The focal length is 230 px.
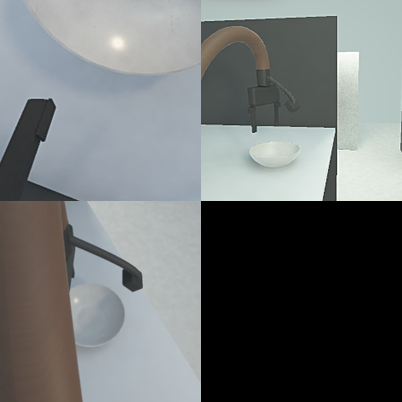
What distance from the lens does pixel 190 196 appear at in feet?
2.189

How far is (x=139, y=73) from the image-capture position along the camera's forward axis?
20.9cm

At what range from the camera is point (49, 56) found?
278 millimetres

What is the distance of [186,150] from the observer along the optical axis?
1.424ft

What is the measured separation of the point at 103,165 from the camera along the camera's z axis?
1.734 feet

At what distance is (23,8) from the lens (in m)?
0.230
